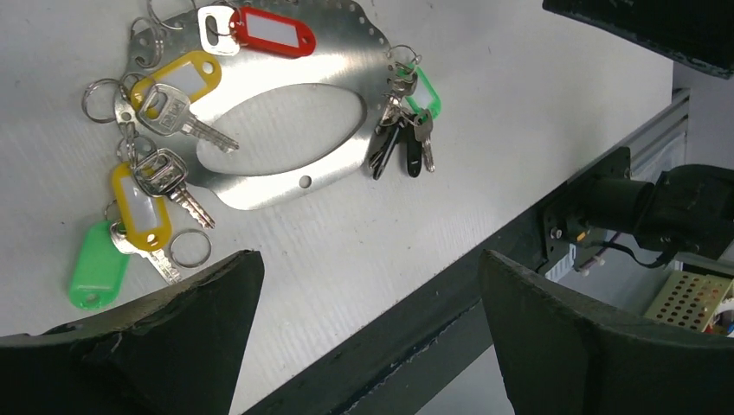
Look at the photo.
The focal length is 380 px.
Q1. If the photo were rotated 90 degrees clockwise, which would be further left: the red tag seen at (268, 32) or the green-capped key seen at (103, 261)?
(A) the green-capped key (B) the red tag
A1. (A)

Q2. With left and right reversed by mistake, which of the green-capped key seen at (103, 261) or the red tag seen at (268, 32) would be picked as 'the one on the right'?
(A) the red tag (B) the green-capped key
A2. (B)

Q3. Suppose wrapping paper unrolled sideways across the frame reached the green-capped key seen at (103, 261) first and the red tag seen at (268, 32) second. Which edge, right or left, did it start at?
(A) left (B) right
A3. (A)

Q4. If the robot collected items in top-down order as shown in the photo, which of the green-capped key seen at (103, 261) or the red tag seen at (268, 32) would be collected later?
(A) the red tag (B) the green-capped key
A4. (B)

